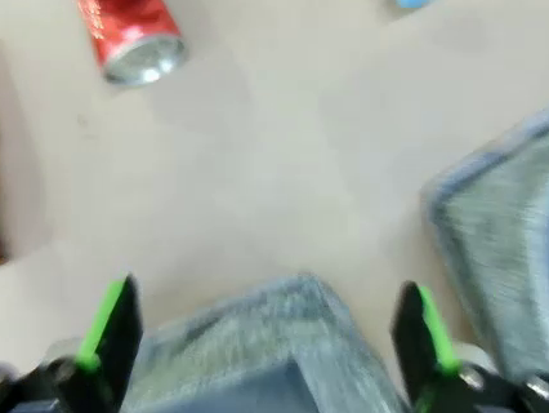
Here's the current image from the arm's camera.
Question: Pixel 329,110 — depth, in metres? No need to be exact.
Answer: approximately 0.27 metres

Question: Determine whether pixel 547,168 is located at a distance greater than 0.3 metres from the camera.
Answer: nope

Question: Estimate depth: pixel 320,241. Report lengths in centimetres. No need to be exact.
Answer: approximately 27 centimetres

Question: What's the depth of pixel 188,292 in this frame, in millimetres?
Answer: approximately 277 millimetres

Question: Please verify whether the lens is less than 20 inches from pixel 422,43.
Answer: yep

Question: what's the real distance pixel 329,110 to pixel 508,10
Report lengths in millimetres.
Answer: approximately 146 millimetres

